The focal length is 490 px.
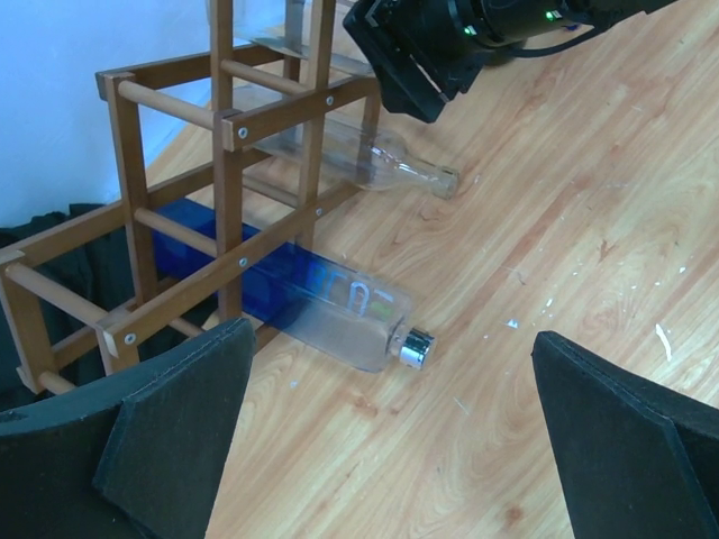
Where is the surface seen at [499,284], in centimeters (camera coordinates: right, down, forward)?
(14.1, 1.5, 47.9)

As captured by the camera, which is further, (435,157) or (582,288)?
(435,157)

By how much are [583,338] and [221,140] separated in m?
0.357

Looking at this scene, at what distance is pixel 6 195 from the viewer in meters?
0.572

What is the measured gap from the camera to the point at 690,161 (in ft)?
1.499

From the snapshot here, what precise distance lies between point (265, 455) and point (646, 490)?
473 mm

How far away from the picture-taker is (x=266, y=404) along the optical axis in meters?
0.515

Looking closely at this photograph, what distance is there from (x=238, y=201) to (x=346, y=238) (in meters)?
0.190

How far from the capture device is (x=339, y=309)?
418mm

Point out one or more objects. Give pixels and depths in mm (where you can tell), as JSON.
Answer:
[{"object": "blue-tinted bottle", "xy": [325, 298], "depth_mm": 428}, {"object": "clear wine bottle", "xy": [380, 162]}]

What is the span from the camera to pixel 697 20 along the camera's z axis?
0.492m

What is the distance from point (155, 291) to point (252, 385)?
0.140 metres

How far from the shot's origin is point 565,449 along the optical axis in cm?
11.5

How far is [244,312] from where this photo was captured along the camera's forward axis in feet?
1.533

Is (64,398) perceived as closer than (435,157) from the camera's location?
Yes

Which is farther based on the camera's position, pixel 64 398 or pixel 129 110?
pixel 129 110

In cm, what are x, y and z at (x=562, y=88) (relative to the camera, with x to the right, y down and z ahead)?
(22.2, -19.8, 51.5)

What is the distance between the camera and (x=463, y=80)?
35.7 centimetres
